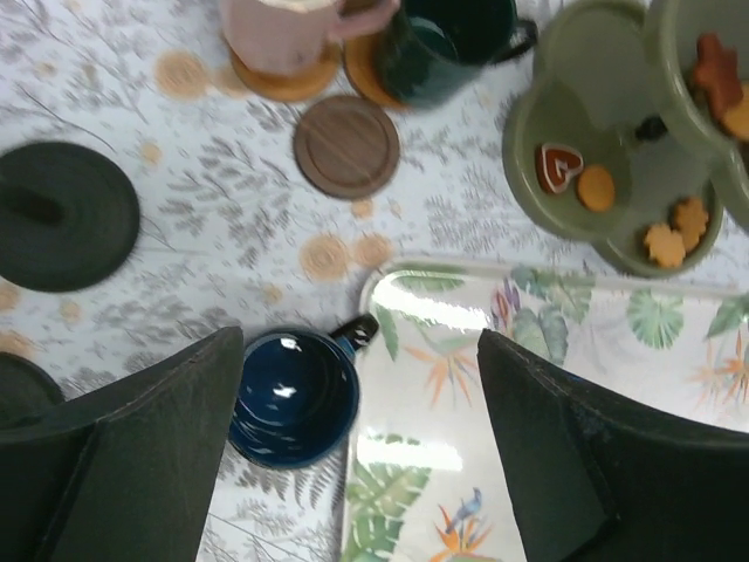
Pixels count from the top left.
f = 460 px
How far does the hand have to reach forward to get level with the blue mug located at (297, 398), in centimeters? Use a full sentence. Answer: Ignoring sideways offset, the blue mug located at (297, 398) is ahead of the fingertips along the approach axis by 6.0 centimeters.
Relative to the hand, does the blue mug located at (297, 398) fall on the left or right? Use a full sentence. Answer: In the photo, the blue mug located at (297, 398) is found to the left of the gripper.
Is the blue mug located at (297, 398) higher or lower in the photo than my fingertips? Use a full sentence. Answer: The blue mug located at (297, 398) is lower in the photo.
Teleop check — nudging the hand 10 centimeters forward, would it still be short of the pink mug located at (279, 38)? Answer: yes
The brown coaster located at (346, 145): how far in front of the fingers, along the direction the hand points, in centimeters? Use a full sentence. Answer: To be level with the brown coaster located at (346, 145), the gripper must still advance 25.1 centimeters.
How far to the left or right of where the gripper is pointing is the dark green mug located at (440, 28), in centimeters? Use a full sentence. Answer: To be in line with the dark green mug located at (440, 28), the fingertips should slide 6.4 centimeters to the right.
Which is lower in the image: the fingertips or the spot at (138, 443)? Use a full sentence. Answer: In the image, the spot at (138, 443) appears lower than the fingertips.
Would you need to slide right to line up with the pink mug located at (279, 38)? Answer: no
